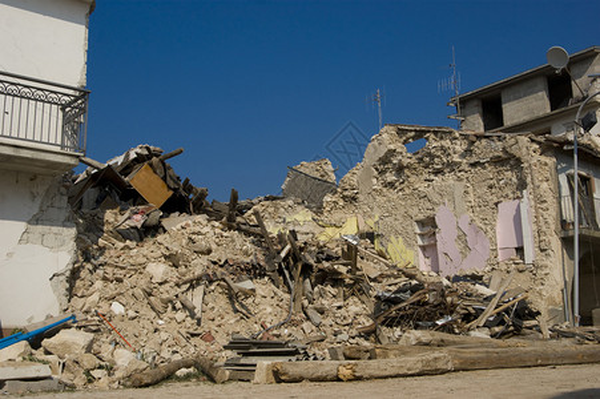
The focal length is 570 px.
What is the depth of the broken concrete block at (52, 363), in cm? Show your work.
Endpoints: (38, 355), (59, 375)
True size ≈ 43.8 cm
Apparent size = √((59 − 38)² + (375 − 355)²) = 29 px
Distance from the camera = focal length × true size ÷ apparent size = 570 × 43.8 ÷ 29 = 860.9 cm
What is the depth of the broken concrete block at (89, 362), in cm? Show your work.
Endpoints: (76, 361), (100, 361)
True size ≈ 35.7 cm
Apparent size = 100 − 76 = 24 px
Distance from the camera = focal length × true size ÷ apparent size = 570 × 35.7 ÷ 24 = 847.9 cm
